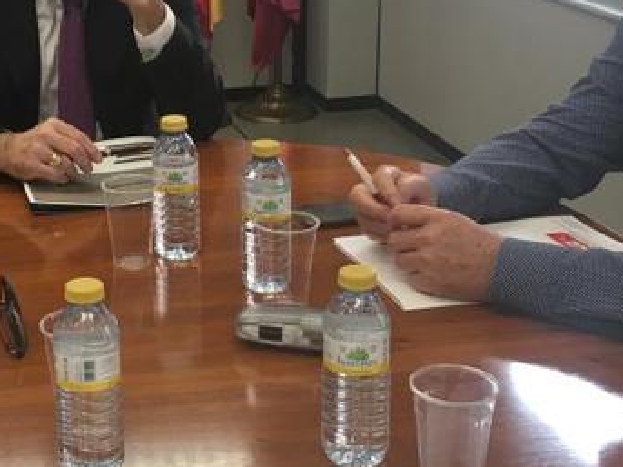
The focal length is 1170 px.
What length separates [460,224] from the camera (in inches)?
57.6

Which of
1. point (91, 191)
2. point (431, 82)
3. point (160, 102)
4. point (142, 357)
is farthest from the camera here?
point (431, 82)

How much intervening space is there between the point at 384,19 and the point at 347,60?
22 cm

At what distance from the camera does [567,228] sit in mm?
1694

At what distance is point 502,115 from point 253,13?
1.25m

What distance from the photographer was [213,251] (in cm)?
156

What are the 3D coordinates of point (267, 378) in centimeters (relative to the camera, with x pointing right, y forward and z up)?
(-5, 125, -15)

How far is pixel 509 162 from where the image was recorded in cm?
176

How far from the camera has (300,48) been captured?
4.87 metres

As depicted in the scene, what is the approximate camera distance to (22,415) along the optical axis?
1156mm

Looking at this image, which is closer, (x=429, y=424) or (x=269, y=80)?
(x=429, y=424)

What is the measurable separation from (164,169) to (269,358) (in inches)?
13.9

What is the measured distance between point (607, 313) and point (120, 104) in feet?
3.76

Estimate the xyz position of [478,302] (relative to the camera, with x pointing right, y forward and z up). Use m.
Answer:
(0.19, 1.44, -0.08)

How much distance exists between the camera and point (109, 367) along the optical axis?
103 cm

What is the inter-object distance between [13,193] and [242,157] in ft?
1.32

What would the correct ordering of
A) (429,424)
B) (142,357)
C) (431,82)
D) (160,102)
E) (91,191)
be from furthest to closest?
(431,82) → (160,102) → (91,191) → (142,357) → (429,424)

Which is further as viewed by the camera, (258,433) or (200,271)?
(200,271)

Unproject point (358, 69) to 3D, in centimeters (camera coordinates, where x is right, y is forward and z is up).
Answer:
(19, 471, 65)

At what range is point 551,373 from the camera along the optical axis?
1292mm

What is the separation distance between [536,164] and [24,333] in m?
0.83

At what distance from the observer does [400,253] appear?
149 cm

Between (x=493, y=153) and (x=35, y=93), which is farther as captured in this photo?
(x=35, y=93)
